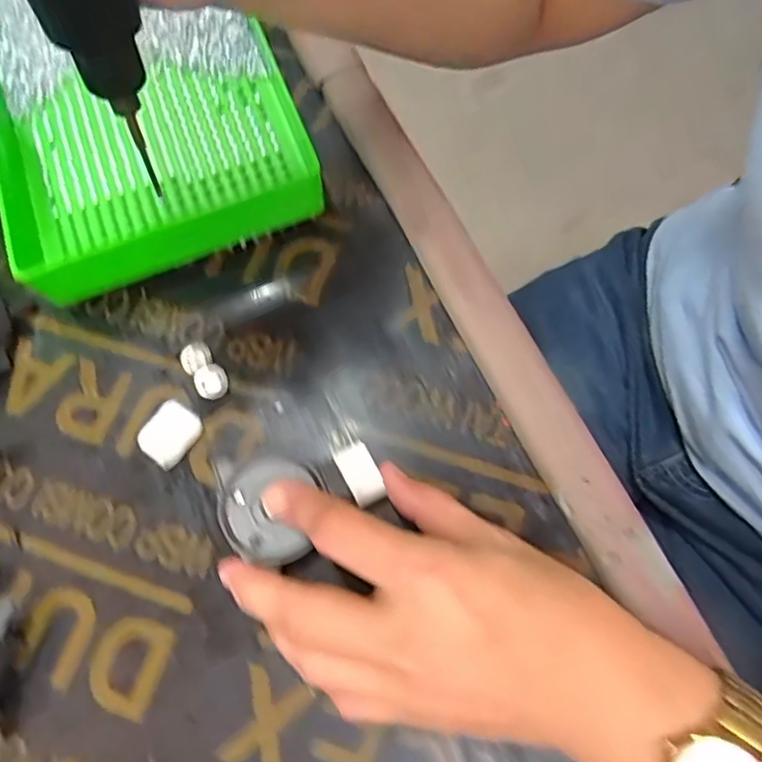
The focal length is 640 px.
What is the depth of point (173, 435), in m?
0.29
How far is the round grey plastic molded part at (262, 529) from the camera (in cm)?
26.3
